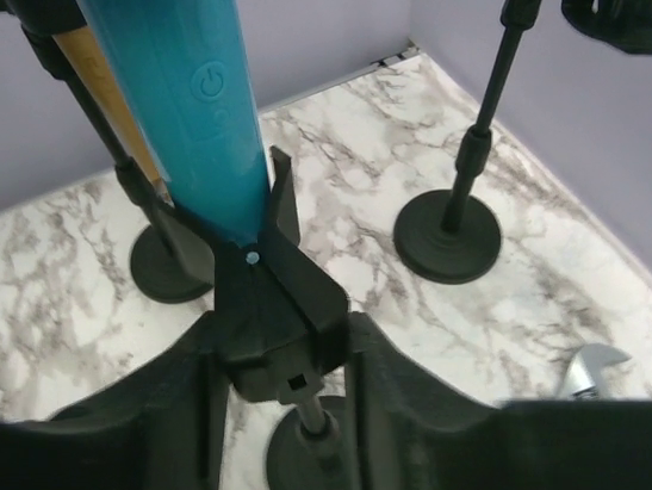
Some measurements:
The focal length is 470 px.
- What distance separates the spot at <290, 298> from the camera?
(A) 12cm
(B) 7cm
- (A)
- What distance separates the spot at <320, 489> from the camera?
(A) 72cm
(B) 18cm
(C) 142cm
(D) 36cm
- (D)
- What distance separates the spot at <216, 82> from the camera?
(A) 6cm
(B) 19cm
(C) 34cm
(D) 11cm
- (D)
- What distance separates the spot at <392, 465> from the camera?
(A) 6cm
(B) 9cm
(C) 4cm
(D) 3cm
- (A)
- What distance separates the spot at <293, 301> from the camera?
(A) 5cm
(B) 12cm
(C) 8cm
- (B)
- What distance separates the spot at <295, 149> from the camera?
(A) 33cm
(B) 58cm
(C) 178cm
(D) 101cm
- (B)
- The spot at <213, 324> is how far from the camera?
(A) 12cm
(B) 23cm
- (A)
